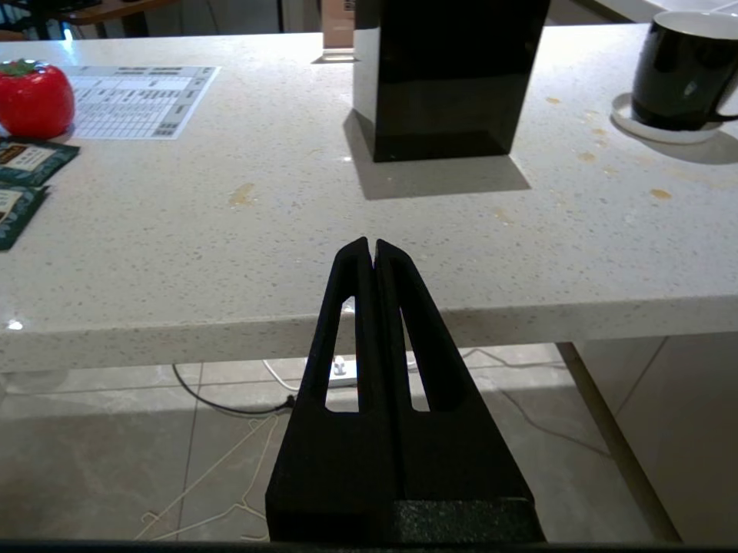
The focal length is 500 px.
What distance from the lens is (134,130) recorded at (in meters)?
0.520

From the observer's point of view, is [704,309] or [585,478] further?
[585,478]

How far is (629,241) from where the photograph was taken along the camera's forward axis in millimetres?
404

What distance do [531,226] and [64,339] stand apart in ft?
1.181

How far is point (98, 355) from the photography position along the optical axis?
13.16 inches

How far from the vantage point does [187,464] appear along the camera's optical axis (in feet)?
3.803

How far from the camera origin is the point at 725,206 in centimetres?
44.0

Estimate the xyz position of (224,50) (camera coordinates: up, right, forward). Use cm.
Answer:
(33.4, -21.3, 71.8)

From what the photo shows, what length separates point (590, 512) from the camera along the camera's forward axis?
1135 millimetres

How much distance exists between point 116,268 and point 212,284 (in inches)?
3.06

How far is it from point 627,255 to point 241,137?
1.230 ft

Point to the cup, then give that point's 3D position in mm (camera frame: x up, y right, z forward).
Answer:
[690,69], at (192, 297, 484)

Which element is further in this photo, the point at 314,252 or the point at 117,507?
the point at 117,507

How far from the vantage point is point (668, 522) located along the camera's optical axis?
44.55 inches

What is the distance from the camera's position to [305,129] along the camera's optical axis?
0.531 metres

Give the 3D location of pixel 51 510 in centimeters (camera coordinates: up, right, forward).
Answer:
(-52.7, -71.4, 105.6)

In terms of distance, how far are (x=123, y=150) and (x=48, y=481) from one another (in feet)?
3.267

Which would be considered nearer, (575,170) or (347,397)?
(575,170)
